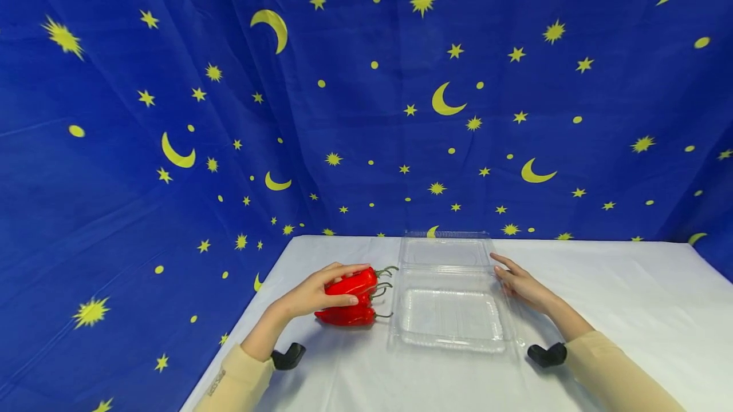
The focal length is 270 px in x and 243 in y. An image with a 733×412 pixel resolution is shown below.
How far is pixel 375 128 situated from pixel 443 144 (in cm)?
15.9

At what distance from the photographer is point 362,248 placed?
29.97 inches

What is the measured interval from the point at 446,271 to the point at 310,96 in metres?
0.532

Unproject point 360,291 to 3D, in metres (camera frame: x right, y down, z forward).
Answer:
(-0.013, 0.152, 0.433)

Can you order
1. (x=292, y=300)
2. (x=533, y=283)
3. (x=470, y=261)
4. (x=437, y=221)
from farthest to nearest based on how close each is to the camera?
(x=437, y=221)
(x=470, y=261)
(x=533, y=283)
(x=292, y=300)

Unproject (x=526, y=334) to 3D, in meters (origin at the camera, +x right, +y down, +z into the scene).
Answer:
(0.292, 0.263, 0.501)

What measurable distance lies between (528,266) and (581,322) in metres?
0.229

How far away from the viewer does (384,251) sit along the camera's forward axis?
2.424 ft

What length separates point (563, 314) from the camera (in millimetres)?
439

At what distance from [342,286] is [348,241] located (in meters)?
0.365

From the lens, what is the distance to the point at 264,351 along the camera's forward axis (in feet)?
1.229

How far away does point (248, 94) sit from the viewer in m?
0.575

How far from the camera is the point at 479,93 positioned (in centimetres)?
53.5

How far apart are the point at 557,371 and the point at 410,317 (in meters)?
0.256

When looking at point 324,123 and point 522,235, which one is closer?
point 324,123

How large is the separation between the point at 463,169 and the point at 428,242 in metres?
0.238

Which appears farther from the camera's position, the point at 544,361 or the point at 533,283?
the point at 533,283

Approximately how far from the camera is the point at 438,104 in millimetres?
552

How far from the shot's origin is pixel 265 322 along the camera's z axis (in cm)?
38.9

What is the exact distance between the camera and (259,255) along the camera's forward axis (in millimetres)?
666

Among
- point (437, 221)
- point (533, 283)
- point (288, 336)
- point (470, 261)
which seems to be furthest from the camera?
point (437, 221)

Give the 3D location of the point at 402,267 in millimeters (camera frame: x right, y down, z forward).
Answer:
(85, 171, 676)
